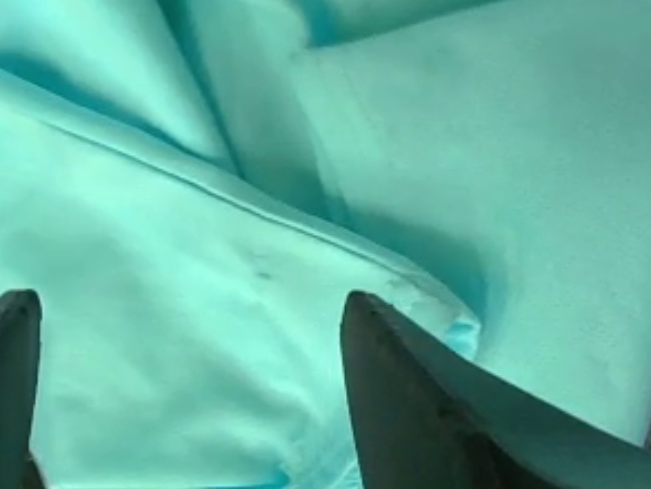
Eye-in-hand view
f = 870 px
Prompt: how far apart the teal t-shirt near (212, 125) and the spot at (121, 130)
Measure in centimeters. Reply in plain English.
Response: Measured in 3D, the distance from the teal t-shirt near (212, 125) to the spot at (121, 130) is 2.4 centimeters.

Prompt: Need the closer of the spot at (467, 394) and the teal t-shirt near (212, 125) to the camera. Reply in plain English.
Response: The nearer to the camera, of the spot at (467, 394) and the teal t-shirt near (212, 125), is the spot at (467, 394).

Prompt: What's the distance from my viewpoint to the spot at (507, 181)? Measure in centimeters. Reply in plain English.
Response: In camera coordinates, the spot at (507, 181) has a depth of 19.6 centimeters.

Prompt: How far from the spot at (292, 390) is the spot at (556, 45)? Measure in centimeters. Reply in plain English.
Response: Between the spot at (556, 45) and the spot at (292, 390), the distance is 11.3 centimeters.

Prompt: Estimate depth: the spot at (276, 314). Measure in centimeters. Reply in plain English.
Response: The range from the camera to the spot at (276, 314) is 22.8 centimeters.

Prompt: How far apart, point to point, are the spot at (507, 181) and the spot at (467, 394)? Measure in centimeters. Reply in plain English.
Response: The straight-line distance between the spot at (507, 181) and the spot at (467, 394) is 10.1 centimeters.

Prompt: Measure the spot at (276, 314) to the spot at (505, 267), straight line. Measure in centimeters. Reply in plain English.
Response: The straight-line distance between the spot at (276, 314) and the spot at (505, 267) is 5.9 centimeters.

